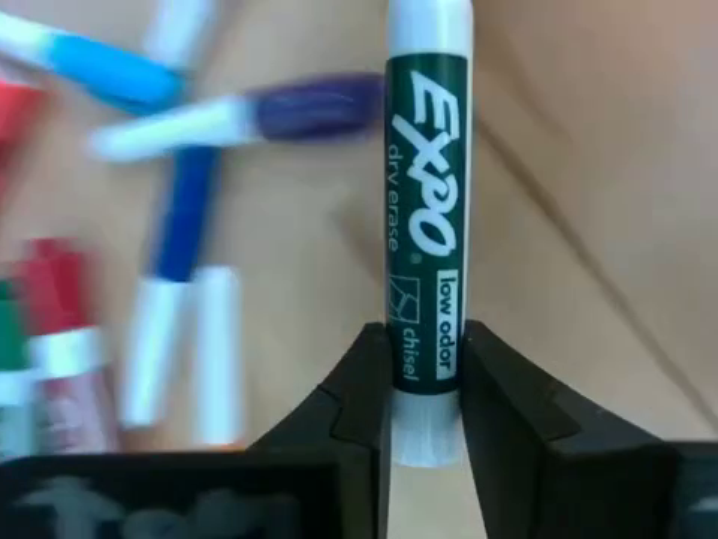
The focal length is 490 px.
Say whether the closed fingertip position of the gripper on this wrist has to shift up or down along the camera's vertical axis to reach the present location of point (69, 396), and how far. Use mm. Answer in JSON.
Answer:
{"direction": "down", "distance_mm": 20}

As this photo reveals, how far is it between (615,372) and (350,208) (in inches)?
3.13

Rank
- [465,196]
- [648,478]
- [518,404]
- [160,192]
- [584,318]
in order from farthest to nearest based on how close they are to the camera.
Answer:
[160,192], [584,318], [465,196], [518,404], [648,478]

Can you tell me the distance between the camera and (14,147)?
0.16 meters

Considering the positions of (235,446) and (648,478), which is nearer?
(648,478)

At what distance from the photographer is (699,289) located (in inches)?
4.30

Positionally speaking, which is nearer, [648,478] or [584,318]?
[648,478]

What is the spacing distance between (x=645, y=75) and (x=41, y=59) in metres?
0.16

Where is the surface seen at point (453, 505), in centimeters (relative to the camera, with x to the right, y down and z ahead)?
(2.7, 6.6, 13.6)

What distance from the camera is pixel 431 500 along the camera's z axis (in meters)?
0.14

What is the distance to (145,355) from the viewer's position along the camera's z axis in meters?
0.15

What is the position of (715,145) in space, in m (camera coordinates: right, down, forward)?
(0.080, -0.028, 0.104)

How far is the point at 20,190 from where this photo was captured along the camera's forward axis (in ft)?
0.53

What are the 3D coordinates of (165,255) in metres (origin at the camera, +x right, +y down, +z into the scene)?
(-0.054, -0.004, 0.140)

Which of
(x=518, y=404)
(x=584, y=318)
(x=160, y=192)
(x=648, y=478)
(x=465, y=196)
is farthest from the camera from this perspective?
(x=160, y=192)

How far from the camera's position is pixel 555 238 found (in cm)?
11.7

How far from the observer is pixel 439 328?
0.09 m

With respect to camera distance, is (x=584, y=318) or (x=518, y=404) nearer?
(x=518, y=404)

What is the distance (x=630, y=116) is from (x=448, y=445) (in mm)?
84

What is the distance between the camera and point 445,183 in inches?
3.48

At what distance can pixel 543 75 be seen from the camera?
4.42 inches

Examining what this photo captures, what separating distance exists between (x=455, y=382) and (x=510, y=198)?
5.0 cm

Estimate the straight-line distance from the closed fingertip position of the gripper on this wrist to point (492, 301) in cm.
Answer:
2.6

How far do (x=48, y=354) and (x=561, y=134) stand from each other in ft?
0.51

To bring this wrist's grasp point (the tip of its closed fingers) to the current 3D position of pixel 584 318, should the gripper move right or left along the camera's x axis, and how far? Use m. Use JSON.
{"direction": "right", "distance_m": 0.040}

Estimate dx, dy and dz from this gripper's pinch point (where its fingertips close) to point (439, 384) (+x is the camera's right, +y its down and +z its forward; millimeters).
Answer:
(-1, 4, -14)

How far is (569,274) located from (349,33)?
82mm
